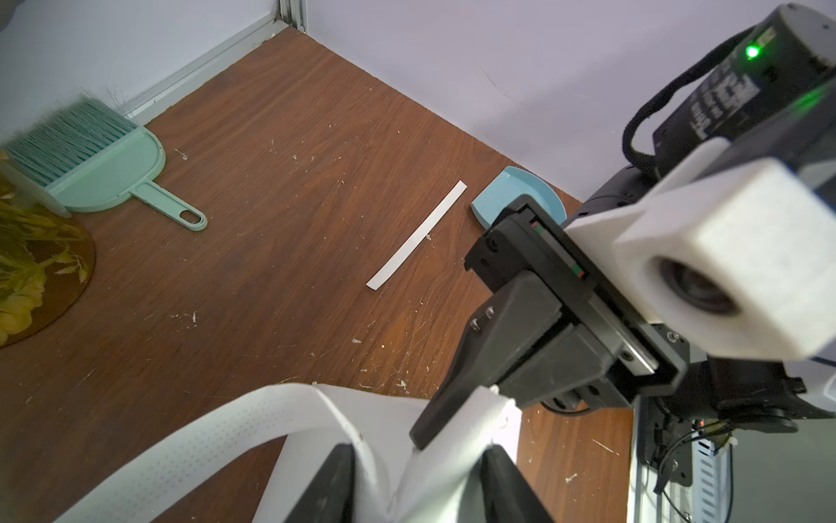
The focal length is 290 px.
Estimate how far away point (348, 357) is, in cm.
31.4
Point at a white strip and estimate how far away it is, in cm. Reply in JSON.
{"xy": [436, 215], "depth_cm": 42.1}
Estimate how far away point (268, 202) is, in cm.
35.8
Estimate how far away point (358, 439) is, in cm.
9.0
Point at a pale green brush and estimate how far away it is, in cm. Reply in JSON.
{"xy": [94, 158], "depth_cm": 30.5}
